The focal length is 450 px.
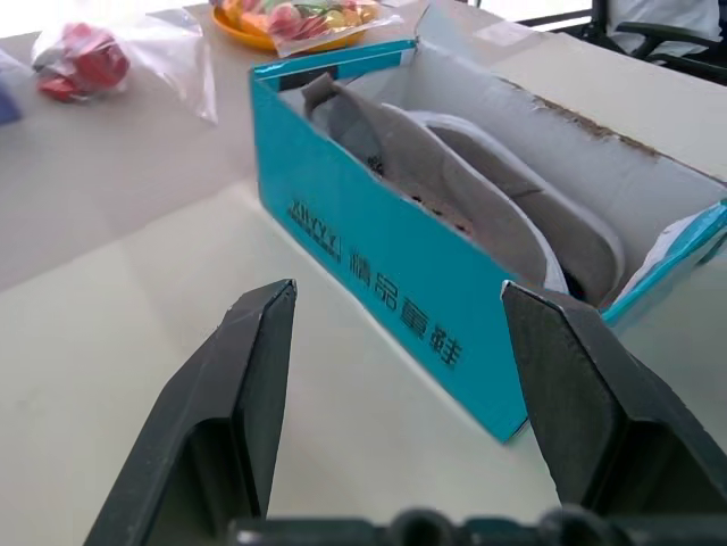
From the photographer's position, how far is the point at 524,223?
198mm

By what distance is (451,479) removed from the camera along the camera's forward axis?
0.19 meters

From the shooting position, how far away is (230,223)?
0.29 meters

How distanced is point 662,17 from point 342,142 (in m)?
1.16

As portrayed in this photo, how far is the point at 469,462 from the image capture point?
0.637 ft

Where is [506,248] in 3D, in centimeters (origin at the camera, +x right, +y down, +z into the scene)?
(6.8, -1.1, 20.9)

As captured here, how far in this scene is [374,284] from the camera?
0.23 meters

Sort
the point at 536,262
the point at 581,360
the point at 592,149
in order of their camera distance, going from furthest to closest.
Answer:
the point at 592,149 > the point at 536,262 > the point at 581,360

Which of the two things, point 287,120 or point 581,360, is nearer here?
point 581,360

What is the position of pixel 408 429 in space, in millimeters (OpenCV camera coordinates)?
(22, 71, 203)

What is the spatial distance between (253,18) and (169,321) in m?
0.38

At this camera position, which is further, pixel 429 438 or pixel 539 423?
pixel 429 438

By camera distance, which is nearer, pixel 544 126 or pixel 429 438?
pixel 429 438

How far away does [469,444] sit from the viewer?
19.9cm

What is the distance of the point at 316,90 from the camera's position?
0.826 ft

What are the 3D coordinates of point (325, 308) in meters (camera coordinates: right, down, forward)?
(-0.019, 0.020, 0.245)

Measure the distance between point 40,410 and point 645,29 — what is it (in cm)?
126.1

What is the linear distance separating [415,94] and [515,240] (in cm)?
14.9

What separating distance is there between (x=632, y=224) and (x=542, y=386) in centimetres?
18.8

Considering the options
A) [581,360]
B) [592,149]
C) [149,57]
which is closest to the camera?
[581,360]

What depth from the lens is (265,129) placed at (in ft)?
0.81

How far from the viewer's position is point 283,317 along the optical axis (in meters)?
0.09

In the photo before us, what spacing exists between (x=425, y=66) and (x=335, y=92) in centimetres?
7.8
